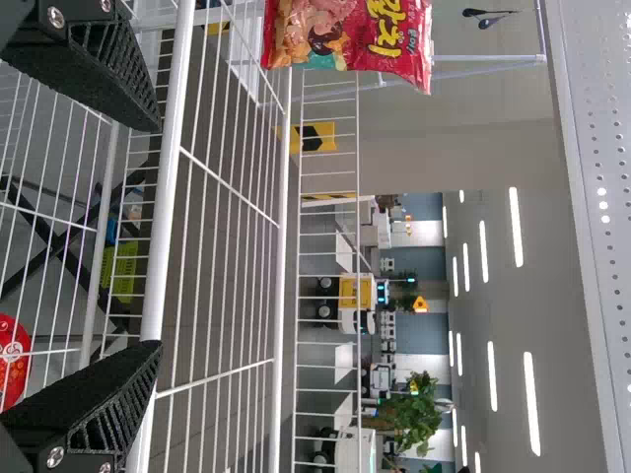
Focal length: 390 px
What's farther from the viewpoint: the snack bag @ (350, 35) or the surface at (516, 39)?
the surface at (516, 39)
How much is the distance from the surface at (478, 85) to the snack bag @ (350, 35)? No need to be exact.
4 ft
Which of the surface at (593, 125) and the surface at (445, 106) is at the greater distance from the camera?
the surface at (445, 106)
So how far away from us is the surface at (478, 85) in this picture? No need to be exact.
5 ft
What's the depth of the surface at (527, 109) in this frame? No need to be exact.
5 ft
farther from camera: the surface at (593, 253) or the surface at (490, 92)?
the surface at (490, 92)
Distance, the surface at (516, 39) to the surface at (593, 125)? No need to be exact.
4 ft
